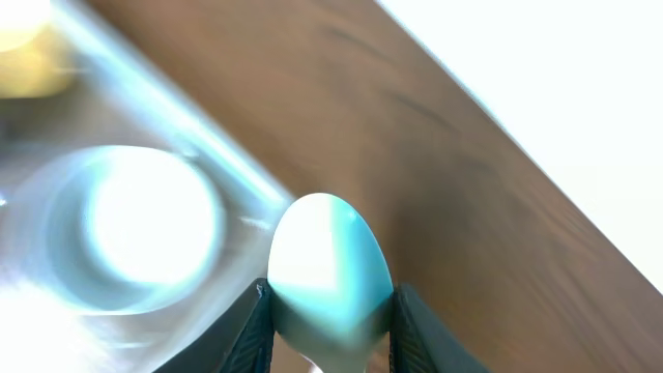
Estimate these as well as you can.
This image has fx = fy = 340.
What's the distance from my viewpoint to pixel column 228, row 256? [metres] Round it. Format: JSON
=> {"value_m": 0.32}
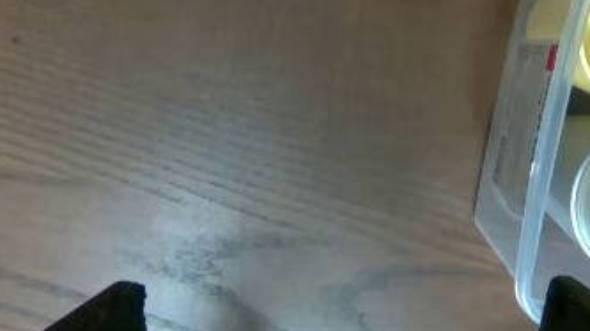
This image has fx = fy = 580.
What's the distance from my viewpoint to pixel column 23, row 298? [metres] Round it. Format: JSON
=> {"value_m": 0.35}
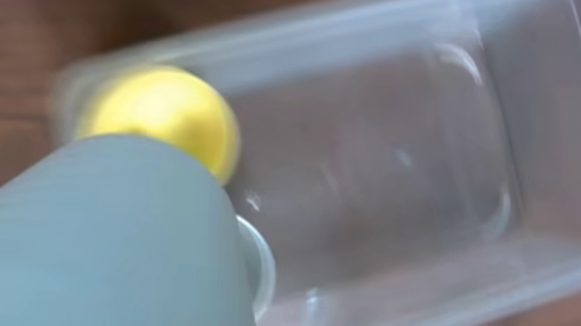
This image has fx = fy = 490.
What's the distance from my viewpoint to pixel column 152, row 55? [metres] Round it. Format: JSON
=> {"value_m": 0.35}
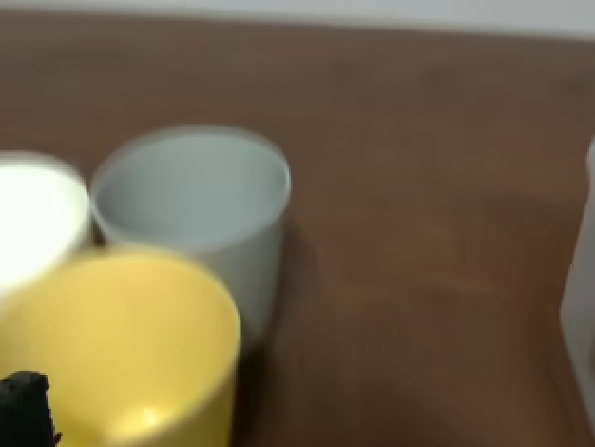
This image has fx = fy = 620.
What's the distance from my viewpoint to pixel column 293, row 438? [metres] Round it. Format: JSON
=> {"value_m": 0.26}
